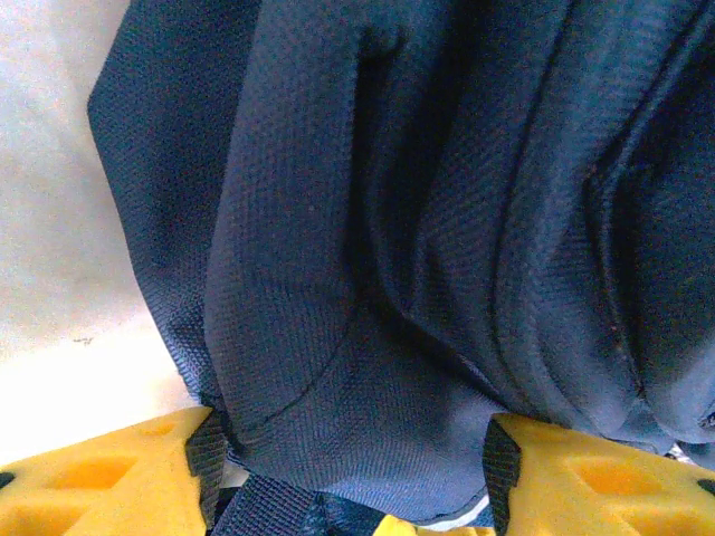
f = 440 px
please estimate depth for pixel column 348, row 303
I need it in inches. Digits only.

3.2

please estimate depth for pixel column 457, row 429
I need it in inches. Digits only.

3.8

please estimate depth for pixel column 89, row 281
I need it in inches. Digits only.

4.1

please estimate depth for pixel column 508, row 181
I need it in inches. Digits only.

2.6

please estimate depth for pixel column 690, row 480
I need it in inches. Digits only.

2.5

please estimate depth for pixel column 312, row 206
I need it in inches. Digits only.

2.7

